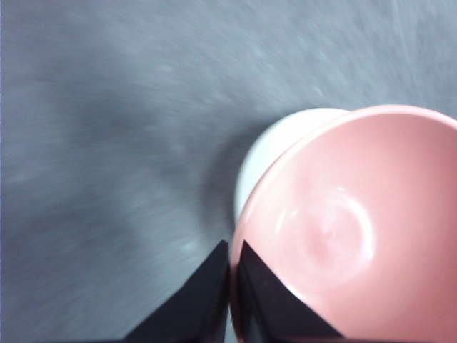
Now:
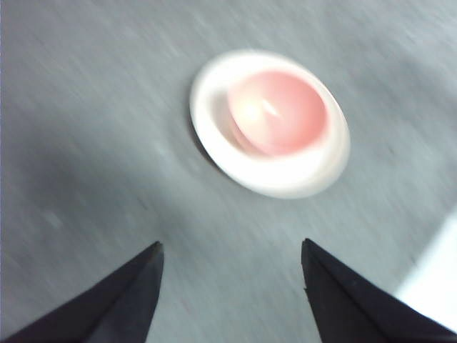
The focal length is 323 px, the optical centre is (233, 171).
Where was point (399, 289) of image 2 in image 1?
out of view
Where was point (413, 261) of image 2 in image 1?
out of view
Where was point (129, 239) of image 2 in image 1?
out of view
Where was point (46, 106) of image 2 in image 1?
[49, 184]
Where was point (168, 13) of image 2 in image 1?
[219, 44]
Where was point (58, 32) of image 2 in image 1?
[74, 74]
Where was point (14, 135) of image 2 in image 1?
[5, 229]
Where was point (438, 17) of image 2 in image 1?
out of view
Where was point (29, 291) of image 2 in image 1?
out of view
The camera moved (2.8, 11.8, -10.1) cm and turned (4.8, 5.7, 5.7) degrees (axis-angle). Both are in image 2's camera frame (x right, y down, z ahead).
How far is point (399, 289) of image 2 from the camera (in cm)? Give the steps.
Same point in image 1: out of view, so can't triangulate
Depth ≈ 37.9 cm
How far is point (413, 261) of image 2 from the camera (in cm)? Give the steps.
Same point in image 1: out of view, so can't triangulate
Depth ≈ 40.0 cm
